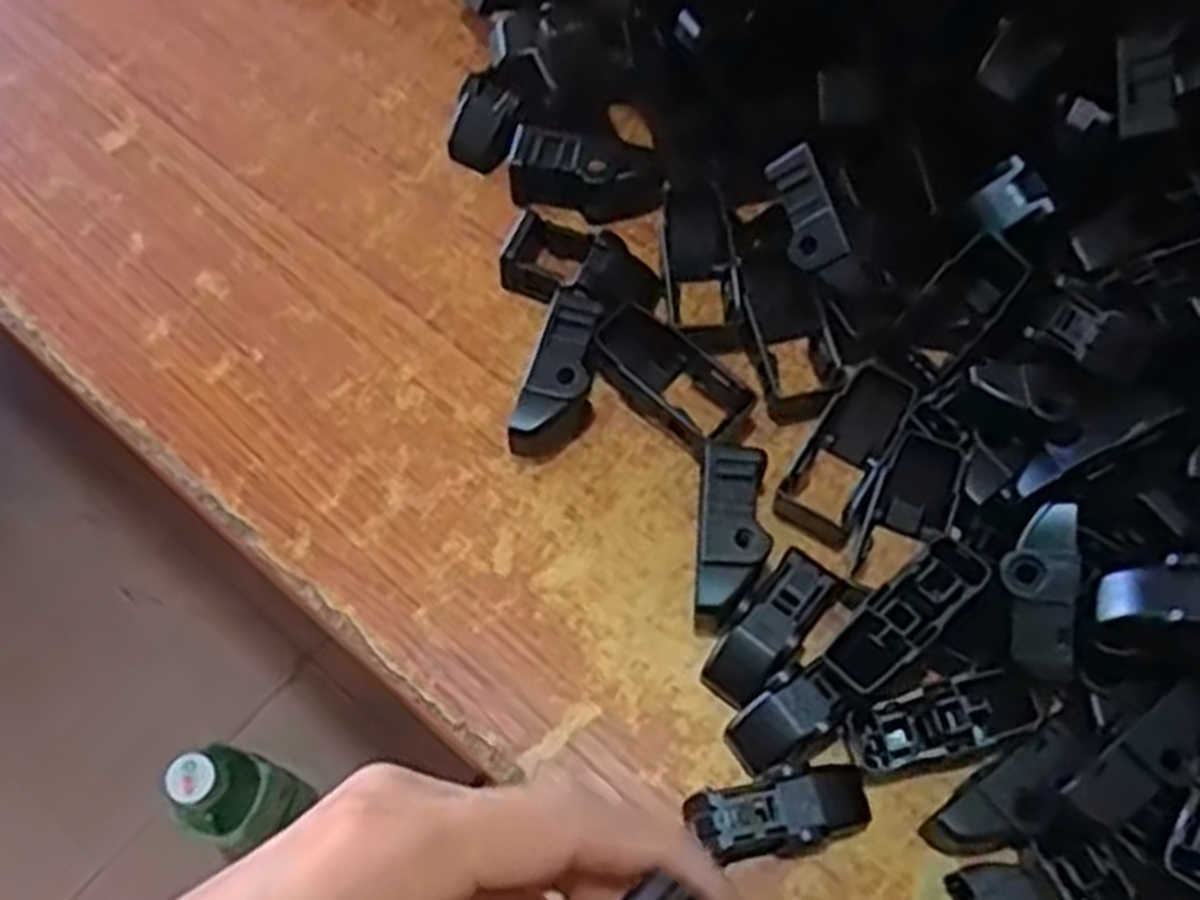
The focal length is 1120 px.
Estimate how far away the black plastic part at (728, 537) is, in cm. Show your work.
Edges: (723, 442), (714, 632)
True span ≈ 5.4 cm
Span in the image = √((723 - 714)² + (632 - 442)²) = 190 px
Distance from the camera = focal length · true span / span in the image = 1120 · 5.4 / 190 = 31.8 cm
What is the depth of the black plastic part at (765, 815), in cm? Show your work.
Edges: (695, 836), (867, 798)
True span ≈ 4.5 cm
Span in the image = √((867 - 695)² + (836 - 798)²) = 176 px
Distance from the camera = focal length · true span / span in the image = 1120 · 4.5 / 176 = 28.6 cm
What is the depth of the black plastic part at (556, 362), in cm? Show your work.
Edges: (581, 290), (528, 438)
True span ≈ 4.8 cm
Span in the image = √((581 - 528)² + (438 - 290)²) = 157 px
Distance from the camera = focal length · true span / span in the image = 1120 · 4.8 / 157 = 34.2 cm
